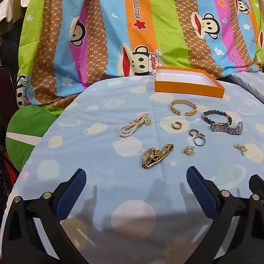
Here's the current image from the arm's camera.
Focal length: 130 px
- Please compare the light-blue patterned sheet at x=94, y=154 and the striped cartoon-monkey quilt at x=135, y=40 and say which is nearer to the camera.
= light-blue patterned sheet
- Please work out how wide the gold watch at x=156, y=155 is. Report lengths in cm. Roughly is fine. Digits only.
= 2
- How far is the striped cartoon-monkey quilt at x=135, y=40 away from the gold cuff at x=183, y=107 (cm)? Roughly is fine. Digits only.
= 43
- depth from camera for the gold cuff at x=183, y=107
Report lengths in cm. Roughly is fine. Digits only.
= 26
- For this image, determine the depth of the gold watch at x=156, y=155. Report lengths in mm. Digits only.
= 165
